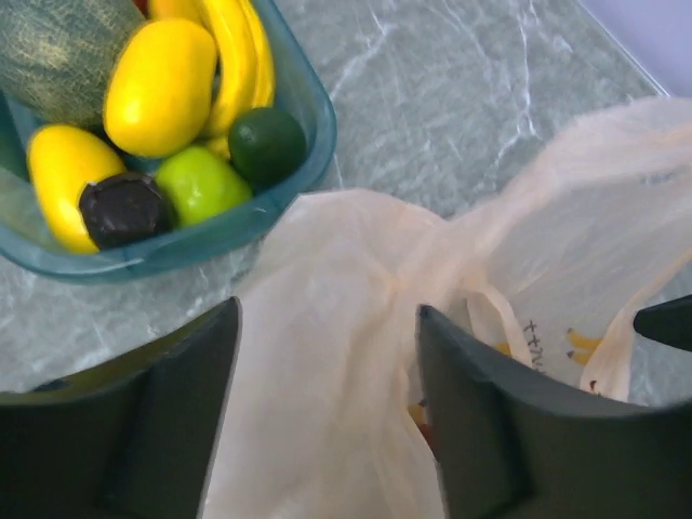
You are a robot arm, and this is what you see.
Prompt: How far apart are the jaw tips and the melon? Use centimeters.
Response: about 28.3 cm

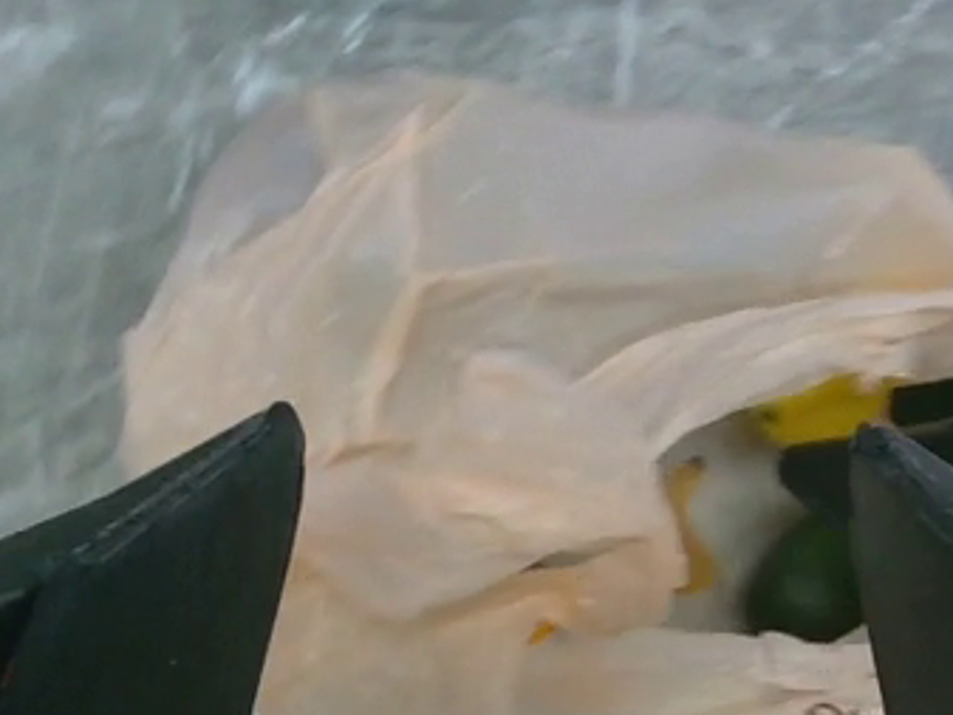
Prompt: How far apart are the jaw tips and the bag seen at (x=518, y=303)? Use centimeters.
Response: about 13.9 cm

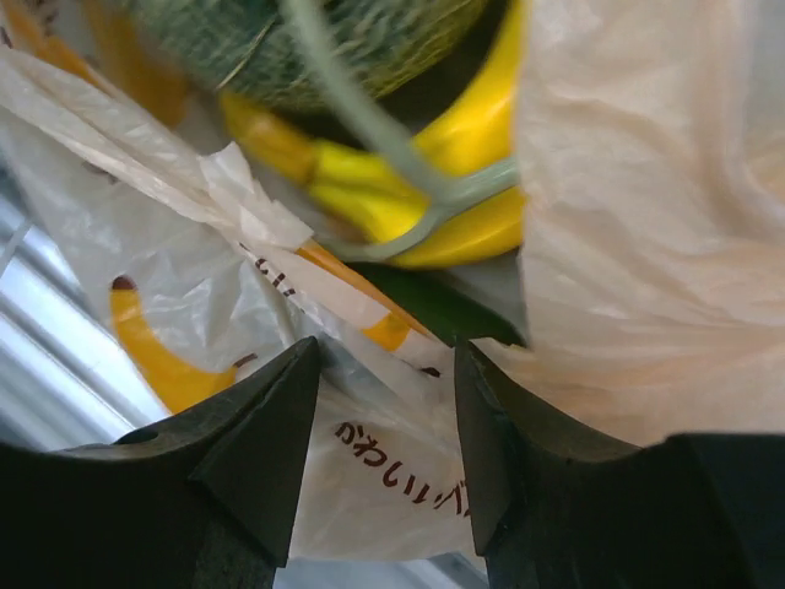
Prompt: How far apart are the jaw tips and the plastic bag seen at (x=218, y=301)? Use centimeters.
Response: about 5.4 cm

